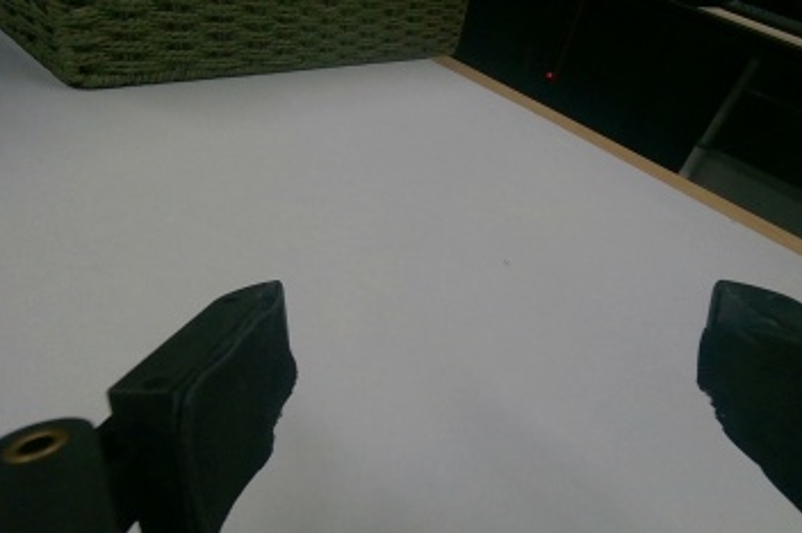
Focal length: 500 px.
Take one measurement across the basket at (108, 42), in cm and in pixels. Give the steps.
Physical span ≈ 37.5 cm
Edges: (21, 44), (456, 44)
Apparent span = 456 - 21 = 435 px
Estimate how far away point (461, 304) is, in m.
0.235
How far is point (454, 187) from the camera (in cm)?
32.0
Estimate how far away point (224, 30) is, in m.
0.341
